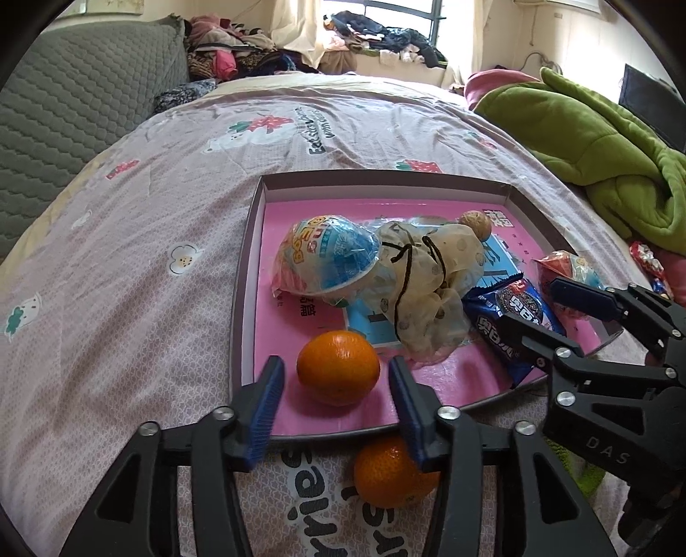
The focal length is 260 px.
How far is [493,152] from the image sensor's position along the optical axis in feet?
1.312

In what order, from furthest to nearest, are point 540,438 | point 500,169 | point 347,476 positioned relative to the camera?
point 500,169
point 347,476
point 540,438

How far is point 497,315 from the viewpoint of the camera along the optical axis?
0.461ft

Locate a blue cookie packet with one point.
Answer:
(493,323)

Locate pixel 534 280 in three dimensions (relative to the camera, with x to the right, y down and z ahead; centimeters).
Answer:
(17.9, -1.2, 19.5)

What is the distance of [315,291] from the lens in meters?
0.142

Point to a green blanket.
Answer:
[600, 142]

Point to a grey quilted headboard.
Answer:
(64, 107)

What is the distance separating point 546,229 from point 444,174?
0.438 feet

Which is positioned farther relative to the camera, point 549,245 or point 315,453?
point 549,245

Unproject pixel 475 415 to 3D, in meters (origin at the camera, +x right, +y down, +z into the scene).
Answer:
(0.078, 0.069, 0.125)

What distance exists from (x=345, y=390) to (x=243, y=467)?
0.059 m

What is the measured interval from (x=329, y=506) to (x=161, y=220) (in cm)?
27.4

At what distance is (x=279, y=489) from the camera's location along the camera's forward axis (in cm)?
10.1

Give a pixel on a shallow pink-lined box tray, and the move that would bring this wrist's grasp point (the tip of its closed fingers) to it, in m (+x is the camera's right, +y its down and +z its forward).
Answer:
[251, 240], offset (-0.063, -0.073, 0.050)

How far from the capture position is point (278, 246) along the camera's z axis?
203 millimetres

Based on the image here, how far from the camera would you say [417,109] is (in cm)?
52.4

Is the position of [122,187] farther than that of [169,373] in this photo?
Yes

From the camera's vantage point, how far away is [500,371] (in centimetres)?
14.2

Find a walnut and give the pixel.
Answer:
[475,224]

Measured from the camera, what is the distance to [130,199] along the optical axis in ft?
0.802

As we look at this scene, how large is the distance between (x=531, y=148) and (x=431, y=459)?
0.762 m

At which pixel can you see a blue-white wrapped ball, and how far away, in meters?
(328,257), 0.134 meters
